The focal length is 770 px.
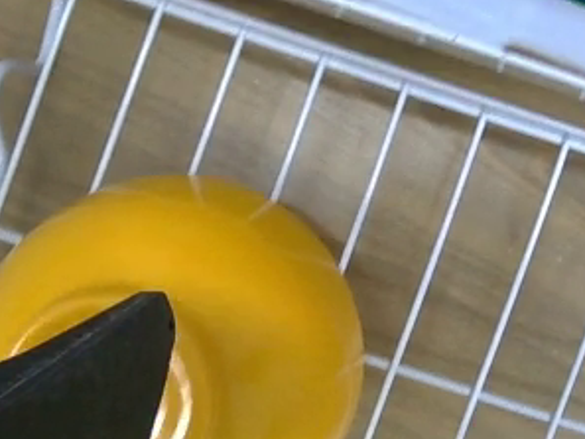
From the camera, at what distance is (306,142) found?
28.1cm

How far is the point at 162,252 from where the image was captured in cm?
19.6

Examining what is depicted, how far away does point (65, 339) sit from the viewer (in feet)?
0.41

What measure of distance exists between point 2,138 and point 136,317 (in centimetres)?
17.7

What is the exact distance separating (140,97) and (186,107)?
1.7cm

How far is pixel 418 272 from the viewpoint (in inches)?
10.92

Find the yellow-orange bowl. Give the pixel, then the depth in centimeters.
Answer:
[207, 345], 18.7 centimeters

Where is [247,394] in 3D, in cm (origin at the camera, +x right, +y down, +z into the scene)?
(-1.0, 4.3, 19.2)

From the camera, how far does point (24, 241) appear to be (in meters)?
0.21

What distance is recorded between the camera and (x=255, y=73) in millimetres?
283

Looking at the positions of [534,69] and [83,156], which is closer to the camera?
[534,69]

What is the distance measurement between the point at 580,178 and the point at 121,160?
166 millimetres

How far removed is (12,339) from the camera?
20.0cm

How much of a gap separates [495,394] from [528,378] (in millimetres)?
14

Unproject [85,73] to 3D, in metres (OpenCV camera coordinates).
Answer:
(-0.073, -0.052, 0.291)

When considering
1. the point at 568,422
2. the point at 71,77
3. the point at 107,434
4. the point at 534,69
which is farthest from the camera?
the point at 71,77

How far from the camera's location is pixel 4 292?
0.679ft

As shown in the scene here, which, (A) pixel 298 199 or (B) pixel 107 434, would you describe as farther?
(A) pixel 298 199
